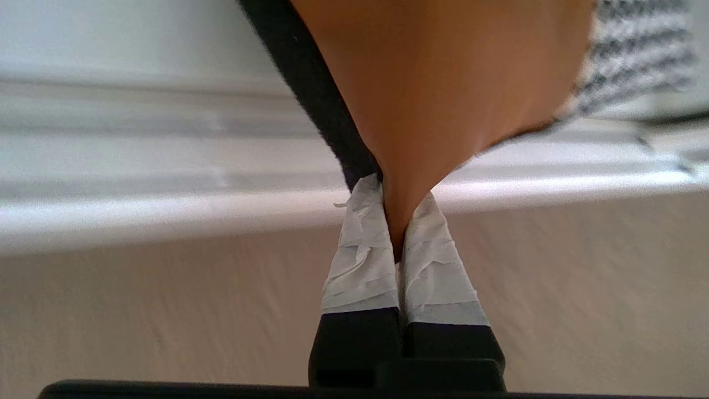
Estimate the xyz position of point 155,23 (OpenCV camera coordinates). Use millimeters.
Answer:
(-130, -117, 233)

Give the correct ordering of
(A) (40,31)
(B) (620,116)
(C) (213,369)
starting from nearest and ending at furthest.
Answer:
1. (A) (40,31)
2. (C) (213,369)
3. (B) (620,116)

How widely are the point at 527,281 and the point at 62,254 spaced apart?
1.591 feet

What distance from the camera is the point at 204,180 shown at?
0.252 m

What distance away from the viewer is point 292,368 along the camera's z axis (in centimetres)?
34.8

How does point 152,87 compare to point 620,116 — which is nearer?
point 152,87

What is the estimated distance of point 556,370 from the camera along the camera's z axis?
0.480m

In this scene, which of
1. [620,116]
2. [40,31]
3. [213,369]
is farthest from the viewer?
[620,116]

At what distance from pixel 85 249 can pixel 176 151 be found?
120mm

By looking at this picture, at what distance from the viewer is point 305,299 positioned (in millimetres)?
356

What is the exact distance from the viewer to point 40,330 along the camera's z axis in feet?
0.881

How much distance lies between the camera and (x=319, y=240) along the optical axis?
364mm

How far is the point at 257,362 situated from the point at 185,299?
88mm

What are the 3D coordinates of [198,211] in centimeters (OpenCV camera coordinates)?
(-11.0, 0.5, 25.1)

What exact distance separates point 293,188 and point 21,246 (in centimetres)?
20.2

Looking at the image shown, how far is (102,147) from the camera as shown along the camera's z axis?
0.736 feet

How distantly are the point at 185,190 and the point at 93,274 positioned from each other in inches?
4.56

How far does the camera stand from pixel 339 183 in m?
0.299

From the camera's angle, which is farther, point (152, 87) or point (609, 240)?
point (609, 240)

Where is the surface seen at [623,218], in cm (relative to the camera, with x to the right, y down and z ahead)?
(40.0, 2.1, 54.0)

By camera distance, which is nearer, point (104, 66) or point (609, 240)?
point (104, 66)

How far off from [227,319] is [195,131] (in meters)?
0.171

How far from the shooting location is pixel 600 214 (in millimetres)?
520
